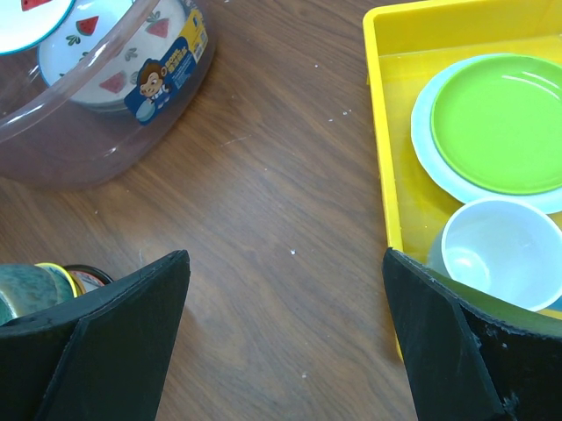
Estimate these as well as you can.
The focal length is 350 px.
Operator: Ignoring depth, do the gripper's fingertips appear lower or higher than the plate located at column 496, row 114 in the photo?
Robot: Lower
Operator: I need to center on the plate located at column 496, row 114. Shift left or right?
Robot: Right
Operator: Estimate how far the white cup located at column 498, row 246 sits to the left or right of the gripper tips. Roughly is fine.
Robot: Right by 18 cm
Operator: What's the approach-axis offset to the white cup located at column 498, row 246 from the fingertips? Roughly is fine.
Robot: 9 cm
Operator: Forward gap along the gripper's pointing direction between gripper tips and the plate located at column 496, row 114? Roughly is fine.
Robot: 22 cm
